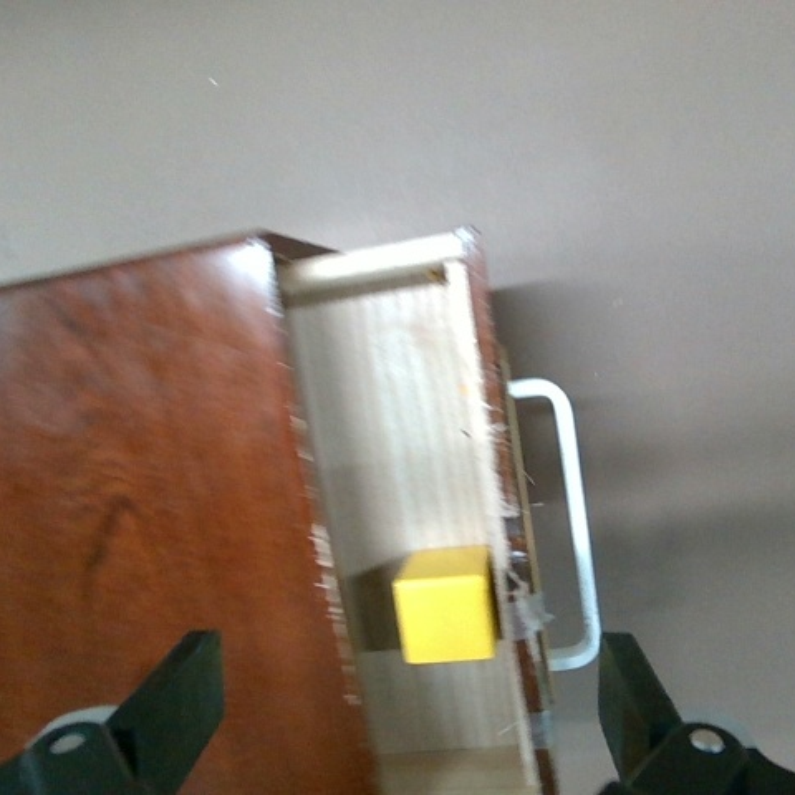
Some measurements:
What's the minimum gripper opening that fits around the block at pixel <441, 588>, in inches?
1.9

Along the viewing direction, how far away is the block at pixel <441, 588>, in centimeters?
31.4

